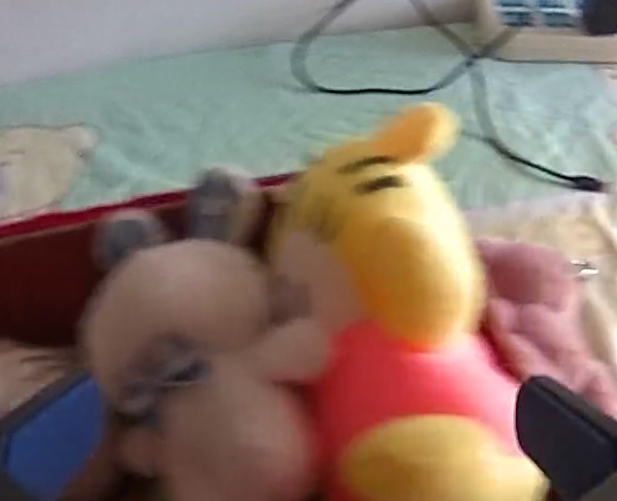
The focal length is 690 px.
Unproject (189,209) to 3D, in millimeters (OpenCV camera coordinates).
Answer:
(-54, -18, 310)

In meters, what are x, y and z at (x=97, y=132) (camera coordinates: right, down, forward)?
(-0.182, -0.100, 0.570)

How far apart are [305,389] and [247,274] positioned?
51 millimetres

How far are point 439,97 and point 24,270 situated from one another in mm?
398

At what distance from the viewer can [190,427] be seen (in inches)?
9.28

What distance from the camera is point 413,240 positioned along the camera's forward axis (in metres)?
0.225

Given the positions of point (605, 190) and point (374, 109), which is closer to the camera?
point (605, 190)

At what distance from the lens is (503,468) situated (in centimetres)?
19.0

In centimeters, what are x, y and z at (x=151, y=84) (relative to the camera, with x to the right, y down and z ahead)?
(-14.6, -15.3, 61.8)

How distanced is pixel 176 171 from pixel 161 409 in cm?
31.4

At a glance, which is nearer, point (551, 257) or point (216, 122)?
point (551, 257)

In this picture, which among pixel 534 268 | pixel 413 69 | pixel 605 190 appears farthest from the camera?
pixel 413 69

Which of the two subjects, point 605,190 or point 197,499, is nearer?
point 197,499

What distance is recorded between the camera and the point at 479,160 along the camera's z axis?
0.525 metres

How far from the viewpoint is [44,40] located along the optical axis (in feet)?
2.012

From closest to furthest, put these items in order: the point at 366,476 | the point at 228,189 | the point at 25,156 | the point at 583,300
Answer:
the point at 366,476, the point at 228,189, the point at 583,300, the point at 25,156

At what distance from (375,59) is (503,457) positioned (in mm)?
499

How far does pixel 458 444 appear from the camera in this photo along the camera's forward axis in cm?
18.7

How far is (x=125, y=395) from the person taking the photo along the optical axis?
0.830 feet

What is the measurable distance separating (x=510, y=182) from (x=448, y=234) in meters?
0.293

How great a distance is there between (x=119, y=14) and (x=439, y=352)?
514mm

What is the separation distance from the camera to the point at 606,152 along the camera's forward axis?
20.66 inches

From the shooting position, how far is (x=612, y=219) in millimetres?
472
